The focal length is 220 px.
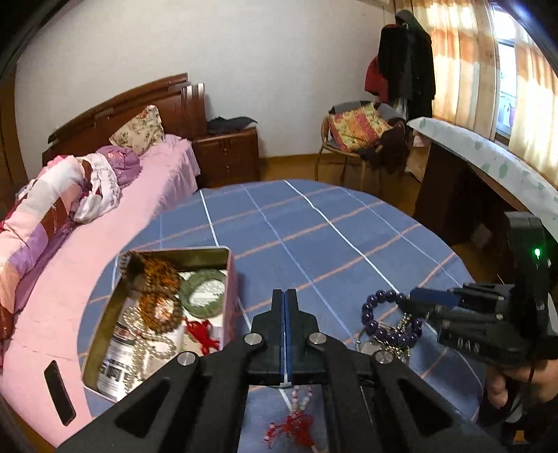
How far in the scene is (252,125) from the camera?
1.666 meters

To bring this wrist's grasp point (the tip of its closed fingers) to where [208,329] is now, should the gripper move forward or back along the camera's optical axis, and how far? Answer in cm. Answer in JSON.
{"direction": "forward", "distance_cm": 8.0}

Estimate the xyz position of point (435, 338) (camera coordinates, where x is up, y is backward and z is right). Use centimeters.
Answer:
(-11.5, -18.6, 18.3)

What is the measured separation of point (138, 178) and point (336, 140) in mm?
1306

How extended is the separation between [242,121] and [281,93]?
1.680 feet

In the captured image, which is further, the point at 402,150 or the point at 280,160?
the point at 280,160

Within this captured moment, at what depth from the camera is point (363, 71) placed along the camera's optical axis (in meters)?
1.653

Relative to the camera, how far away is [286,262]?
29.6 cm

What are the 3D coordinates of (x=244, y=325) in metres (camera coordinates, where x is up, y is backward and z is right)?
(-0.095, -0.226, -0.041)

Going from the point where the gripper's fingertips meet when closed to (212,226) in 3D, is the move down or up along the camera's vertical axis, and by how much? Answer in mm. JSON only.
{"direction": "up", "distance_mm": 60}

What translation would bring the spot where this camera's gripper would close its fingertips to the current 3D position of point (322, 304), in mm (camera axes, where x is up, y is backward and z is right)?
(-41, -113, 50)

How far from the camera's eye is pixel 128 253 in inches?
9.24

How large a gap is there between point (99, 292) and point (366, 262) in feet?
1.338

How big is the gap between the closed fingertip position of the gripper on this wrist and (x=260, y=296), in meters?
0.132

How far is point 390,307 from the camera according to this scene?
232 mm

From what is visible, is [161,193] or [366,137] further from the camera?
[366,137]

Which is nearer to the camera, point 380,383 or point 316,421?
point 380,383

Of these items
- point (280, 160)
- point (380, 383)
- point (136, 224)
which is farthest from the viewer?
point (280, 160)

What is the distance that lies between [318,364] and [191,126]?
1.899 m

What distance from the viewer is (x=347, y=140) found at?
51.78 inches

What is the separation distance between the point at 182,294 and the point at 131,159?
1170 mm

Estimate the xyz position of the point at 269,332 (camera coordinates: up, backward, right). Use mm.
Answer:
(-39, -85, -5)

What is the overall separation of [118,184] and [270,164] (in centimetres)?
156.0

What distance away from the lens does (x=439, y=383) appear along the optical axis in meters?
0.141

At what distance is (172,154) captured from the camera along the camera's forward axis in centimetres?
125.8

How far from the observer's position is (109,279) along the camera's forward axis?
0.256 m

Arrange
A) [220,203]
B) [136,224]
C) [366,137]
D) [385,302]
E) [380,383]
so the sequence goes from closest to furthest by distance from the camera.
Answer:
1. [380,383]
2. [385,302]
3. [220,203]
4. [136,224]
5. [366,137]
